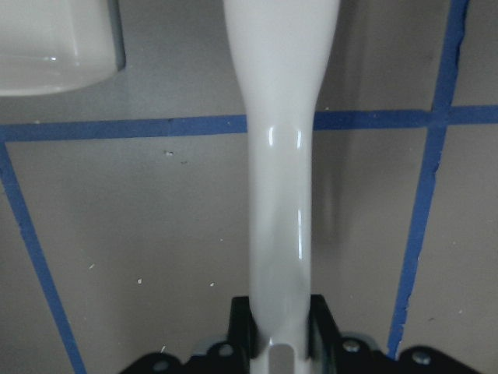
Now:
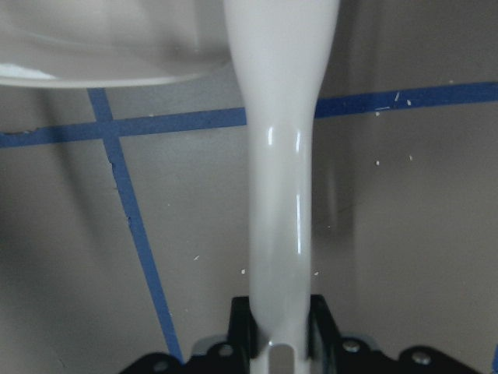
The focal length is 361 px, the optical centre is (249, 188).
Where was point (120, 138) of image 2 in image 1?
[7, 143]
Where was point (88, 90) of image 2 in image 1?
out of view
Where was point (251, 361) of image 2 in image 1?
moved
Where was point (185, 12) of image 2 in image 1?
[66, 24]
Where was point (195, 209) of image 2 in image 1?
[88, 218]
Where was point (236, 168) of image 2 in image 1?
[128, 179]
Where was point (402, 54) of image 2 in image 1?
hidden
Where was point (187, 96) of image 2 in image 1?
[73, 105]
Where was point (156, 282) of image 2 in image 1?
[52, 289]
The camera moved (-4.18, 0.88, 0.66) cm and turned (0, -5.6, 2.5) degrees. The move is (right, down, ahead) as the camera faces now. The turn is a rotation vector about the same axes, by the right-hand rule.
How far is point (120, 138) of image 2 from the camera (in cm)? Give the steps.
In image 1: (7, 143)
Lens distortion: small
With the camera's turn undone = (7, 143) rotated by (0, 5.6, -2.5) degrees = (54, 155)
Shift in x = 54 − 120 = -66 px
Pixels from centre = 54 − 249 = -195 px
Depth = (focal length × move right − pixels from centre × move ahead) ÷ shift = (361 × (-4.18) − (-195) × 0.66) ÷ (-66) = (-1508.98 − (-128.7)) ÷ (-66) = -1380.28 ÷ (-66) = 20.9 cm
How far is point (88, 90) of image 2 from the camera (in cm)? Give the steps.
In image 1: out of view, so can't triangulate
Depth by eye ≈ 19.2 cm
